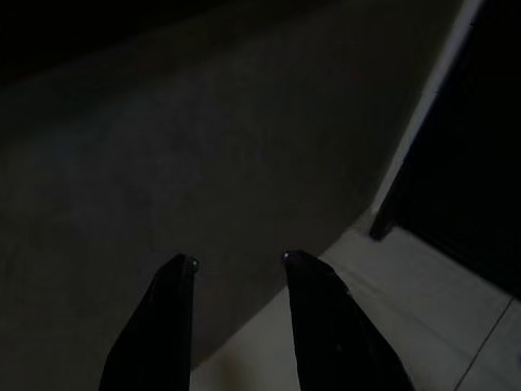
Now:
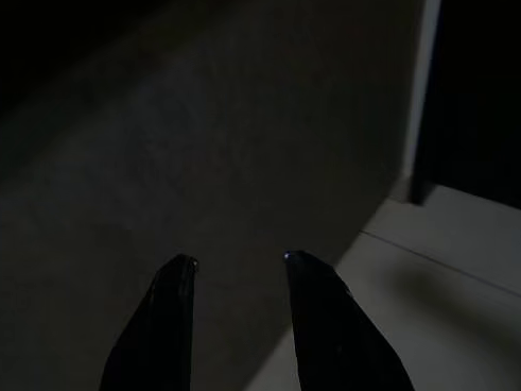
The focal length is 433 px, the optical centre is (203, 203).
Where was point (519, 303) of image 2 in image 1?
[444, 349]
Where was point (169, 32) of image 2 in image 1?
[248, 21]
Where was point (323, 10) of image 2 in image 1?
[367, 40]
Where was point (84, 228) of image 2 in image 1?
[113, 193]
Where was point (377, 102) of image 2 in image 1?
[373, 138]
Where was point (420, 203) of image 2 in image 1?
[379, 239]
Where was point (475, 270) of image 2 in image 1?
[414, 312]
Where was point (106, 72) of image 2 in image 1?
[186, 43]
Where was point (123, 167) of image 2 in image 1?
[166, 141]
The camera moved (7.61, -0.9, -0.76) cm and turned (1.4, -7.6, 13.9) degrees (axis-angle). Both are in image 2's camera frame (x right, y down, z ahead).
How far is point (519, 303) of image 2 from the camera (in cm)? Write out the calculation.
Same point in image 1: (444, 349)
Lens distortion: too large to triangulate
Estimated depth ≈ 85.5 cm
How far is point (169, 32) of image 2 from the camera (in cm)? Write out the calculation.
Same point in image 1: (248, 21)
Lens distortion: small
With the camera's turn undone = (248, 21) rotated by (-1.4, 7.6, -13.9) degrees = (261, 18)
Parallax in x = 261 − 169 = 92 px
Pixels from centre = 261 − 203 = 58 px
Depth = (focal length × move right − pixels from centre × move ahead) / parallax = (433 × 7.61 − 58 × (-0.76)) / 92 = (3295.13 − (-44.08)) / 92 = 3339.21 / 92 = 36.3 cm
